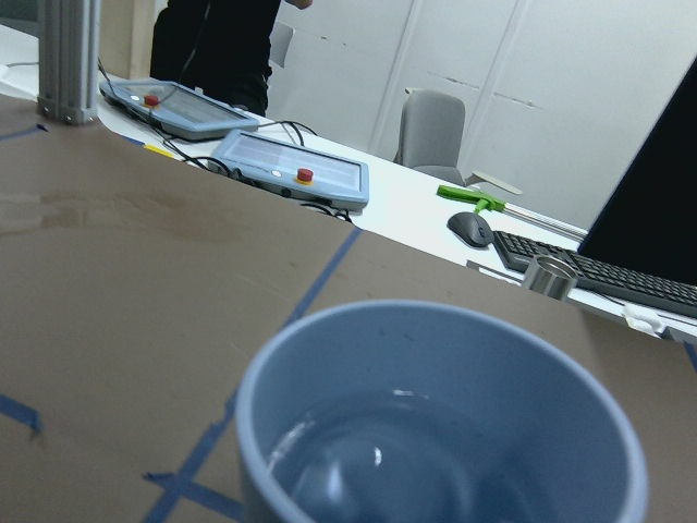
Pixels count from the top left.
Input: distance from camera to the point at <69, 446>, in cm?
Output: about 26.7 cm
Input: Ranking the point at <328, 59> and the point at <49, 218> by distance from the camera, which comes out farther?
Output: the point at <328, 59>
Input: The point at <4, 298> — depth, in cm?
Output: about 34.9 cm
